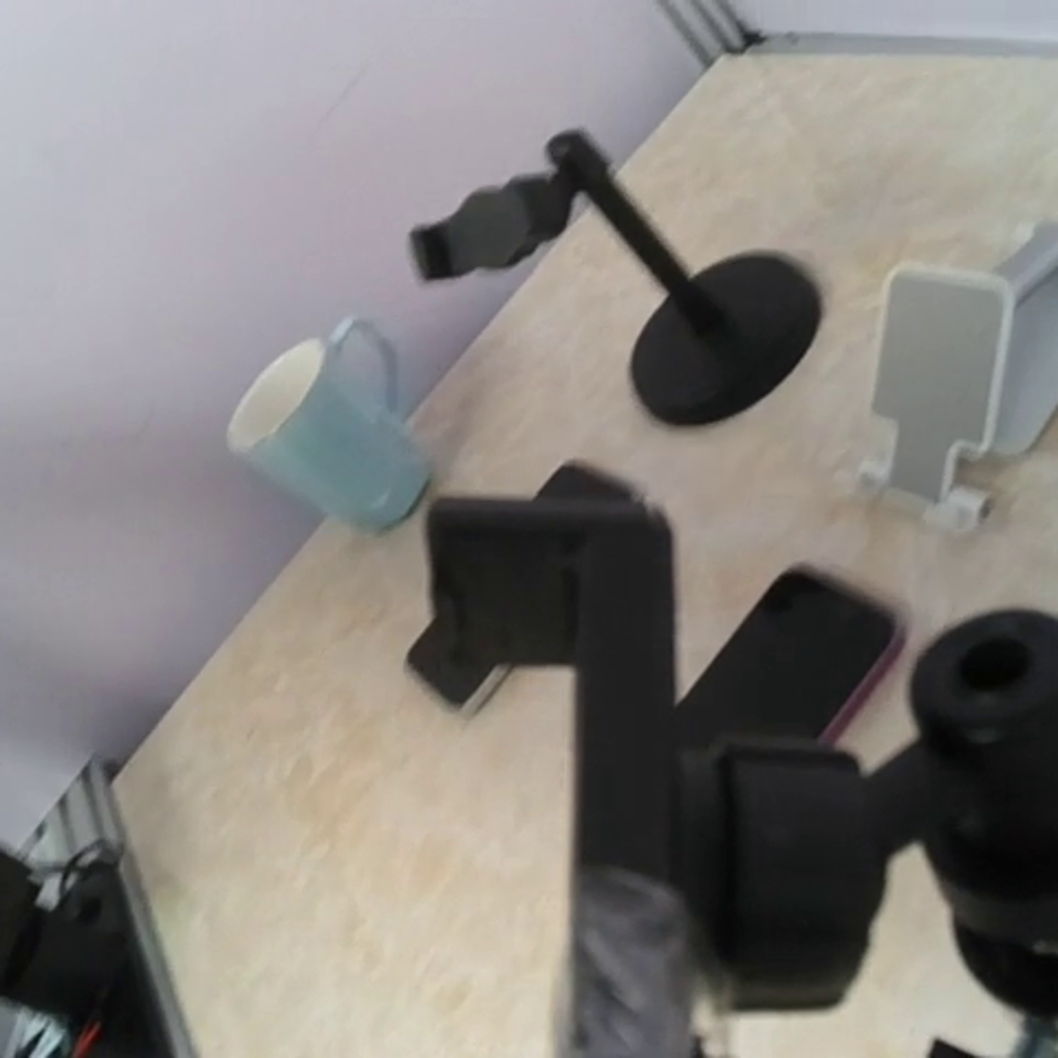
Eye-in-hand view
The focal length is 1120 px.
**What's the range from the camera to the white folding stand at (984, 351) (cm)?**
40.8 cm

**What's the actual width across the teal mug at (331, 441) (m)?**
0.124 m

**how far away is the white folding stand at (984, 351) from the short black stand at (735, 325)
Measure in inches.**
7.4 in

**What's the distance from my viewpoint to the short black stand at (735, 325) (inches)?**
22.8 in

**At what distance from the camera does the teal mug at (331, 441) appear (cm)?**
65.9 cm

